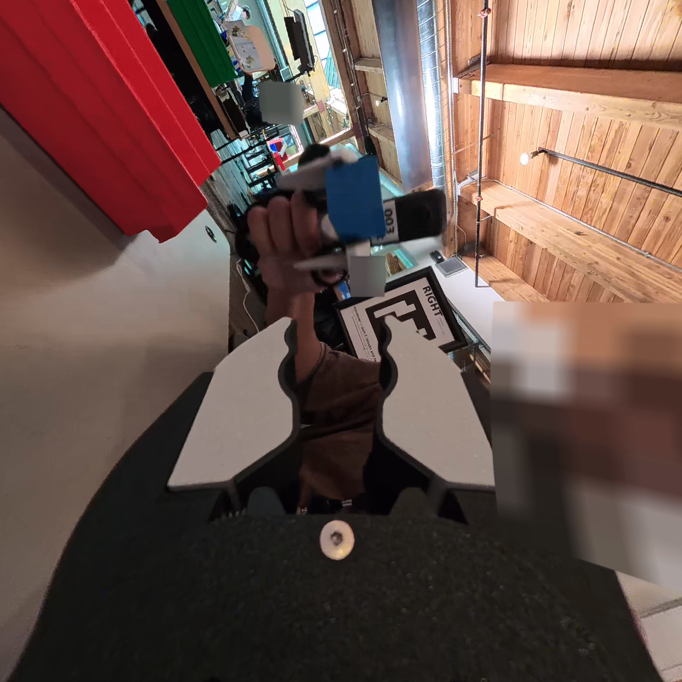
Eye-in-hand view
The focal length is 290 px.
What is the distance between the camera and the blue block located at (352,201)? From the lens, the blue block located at (352,201) is about 16.4 centimetres away.
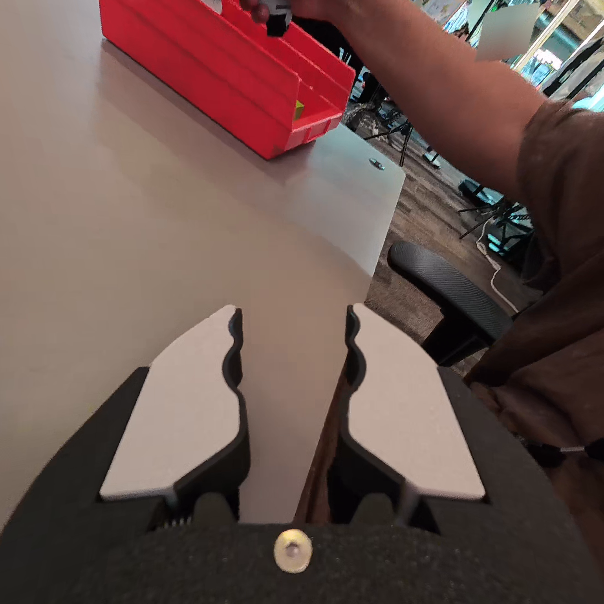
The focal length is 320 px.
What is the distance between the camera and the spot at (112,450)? From the lens, the spot at (112,450) is about 6.5 centimetres away.
